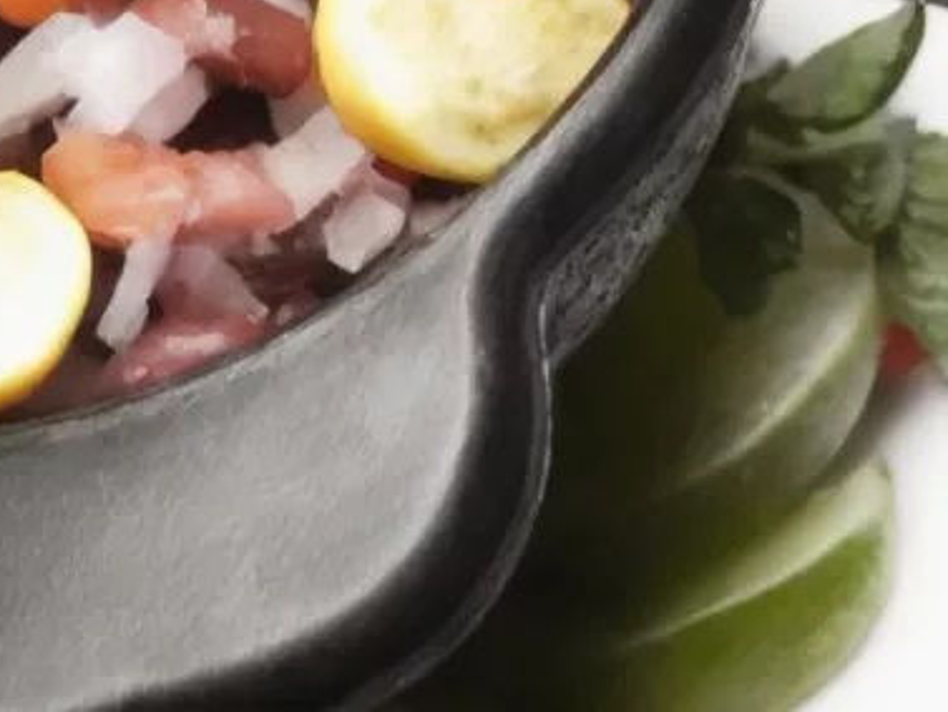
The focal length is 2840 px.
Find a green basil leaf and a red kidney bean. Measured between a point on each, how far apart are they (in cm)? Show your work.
Green basil leaf: pixel (846, 76), depth ≈ 27.8 cm
Red kidney bean: pixel (232, 33), depth ≈ 24.4 cm
Difference in the image plane ≈ 6.1 cm
Depth difference = 27.8 − 24.4 = 3.4 cm
Straight-line distance = √(difference in the image plane² + depth difference²) = √(6.1² + 3.4²) = 7.0 cm
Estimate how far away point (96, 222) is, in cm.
24.1
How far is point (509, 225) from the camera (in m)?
0.224
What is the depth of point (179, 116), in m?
0.249
